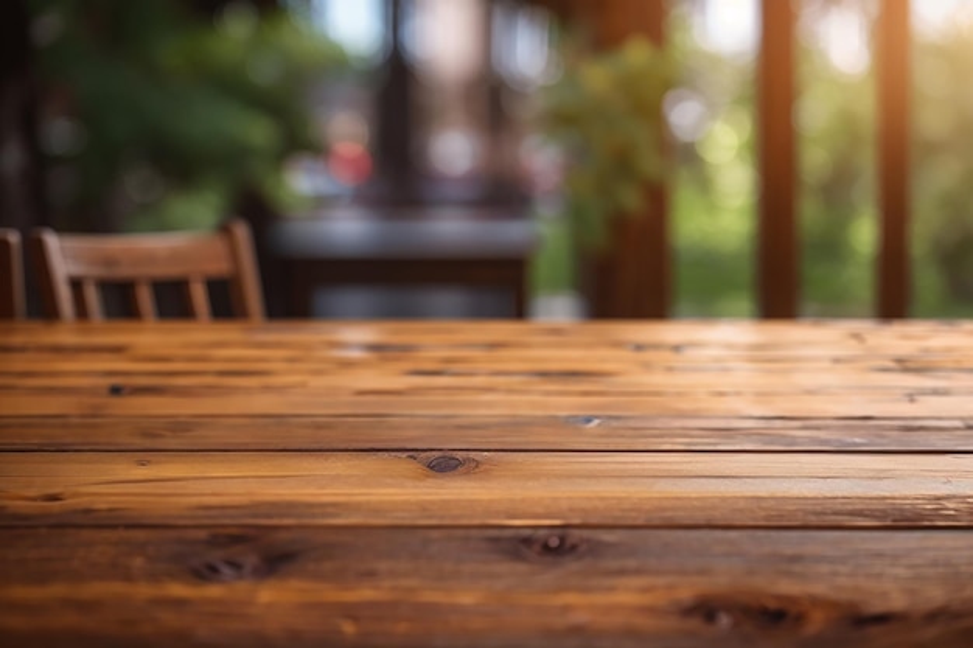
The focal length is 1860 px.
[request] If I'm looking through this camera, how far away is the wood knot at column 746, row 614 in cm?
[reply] 91.8 centimeters
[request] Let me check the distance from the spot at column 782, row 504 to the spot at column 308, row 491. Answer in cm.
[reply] 26.1 centimeters
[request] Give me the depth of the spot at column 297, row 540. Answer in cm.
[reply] 97.7 centimeters
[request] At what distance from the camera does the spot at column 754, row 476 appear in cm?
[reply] 105.2 centimeters
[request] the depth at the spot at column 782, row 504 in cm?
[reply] 101.4 centimeters
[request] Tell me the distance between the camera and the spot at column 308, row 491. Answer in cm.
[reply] 103.2 centimeters
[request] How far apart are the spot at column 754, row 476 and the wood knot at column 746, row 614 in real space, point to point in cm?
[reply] 14.8 centimeters
